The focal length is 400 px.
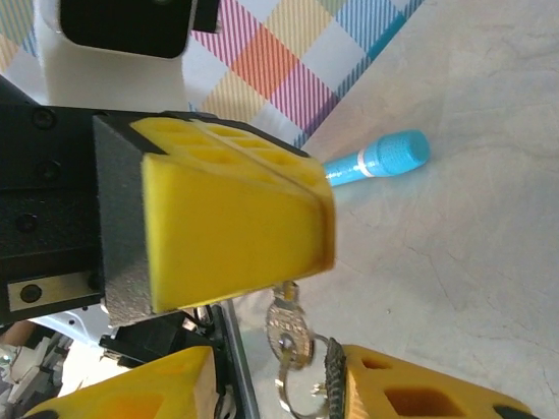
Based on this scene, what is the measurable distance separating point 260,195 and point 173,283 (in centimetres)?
2.6

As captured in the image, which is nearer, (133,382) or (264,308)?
(133,382)

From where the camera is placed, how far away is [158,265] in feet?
0.270

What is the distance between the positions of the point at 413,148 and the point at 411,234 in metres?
0.087

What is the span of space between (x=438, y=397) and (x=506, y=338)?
0.246 m

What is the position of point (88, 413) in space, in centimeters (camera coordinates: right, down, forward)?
(-3.0, 3.2, 6.1)

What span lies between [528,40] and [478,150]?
0.438 feet

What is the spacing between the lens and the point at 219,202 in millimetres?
80

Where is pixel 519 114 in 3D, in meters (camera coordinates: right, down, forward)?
(0.217, -0.086, 0.367)

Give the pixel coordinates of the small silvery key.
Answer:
[288, 331]

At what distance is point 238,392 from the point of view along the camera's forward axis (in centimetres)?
45.3

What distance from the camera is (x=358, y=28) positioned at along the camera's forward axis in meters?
0.707

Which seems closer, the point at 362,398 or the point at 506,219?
the point at 362,398

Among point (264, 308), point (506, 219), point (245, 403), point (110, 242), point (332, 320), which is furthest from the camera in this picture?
point (264, 308)

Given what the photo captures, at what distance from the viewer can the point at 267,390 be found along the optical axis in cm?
42.0

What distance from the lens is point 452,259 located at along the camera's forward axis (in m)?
0.337

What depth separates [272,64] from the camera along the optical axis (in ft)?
2.276

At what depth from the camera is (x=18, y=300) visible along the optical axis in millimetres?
118
